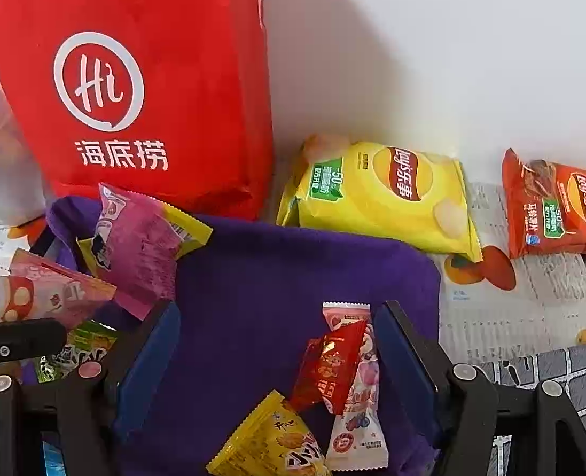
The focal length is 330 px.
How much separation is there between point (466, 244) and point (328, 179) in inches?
5.38

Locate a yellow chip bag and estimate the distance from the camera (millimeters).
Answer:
[383,197], 271 millimeters

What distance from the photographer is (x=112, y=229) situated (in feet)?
0.676

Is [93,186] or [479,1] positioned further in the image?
[93,186]

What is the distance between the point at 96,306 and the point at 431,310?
22.2 centimetres

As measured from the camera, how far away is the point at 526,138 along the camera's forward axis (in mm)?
295

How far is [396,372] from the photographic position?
9.2 cm

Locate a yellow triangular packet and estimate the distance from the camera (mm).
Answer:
[282,454], 141 mm

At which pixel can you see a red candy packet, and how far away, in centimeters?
[330,363], 17.3 centimeters

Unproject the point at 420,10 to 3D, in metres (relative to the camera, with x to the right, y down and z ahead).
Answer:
(0.112, -0.191, 0.217)

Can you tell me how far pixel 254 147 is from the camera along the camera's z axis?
240 millimetres

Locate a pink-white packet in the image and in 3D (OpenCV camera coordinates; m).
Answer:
(359, 427), at (0.040, 0.110, 0.167)

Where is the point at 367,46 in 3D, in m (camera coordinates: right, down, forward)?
(0.068, -0.168, 0.251)

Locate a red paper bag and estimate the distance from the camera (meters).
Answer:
(143, 69), 0.176 meters

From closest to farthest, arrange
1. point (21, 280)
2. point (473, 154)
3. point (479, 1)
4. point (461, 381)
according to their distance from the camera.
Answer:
point (461, 381) → point (21, 280) → point (479, 1) → point (473, 154)

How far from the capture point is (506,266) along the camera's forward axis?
10.93 inches

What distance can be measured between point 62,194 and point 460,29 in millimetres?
420

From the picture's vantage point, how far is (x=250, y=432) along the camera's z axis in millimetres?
169

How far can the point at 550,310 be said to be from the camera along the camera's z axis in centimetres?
24.3

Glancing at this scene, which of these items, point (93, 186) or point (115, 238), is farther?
point (93, 186)

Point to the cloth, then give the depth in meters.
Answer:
(271,272), 0.262 meters

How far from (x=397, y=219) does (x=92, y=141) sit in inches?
10.32

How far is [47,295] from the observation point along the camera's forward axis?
5.20 inches
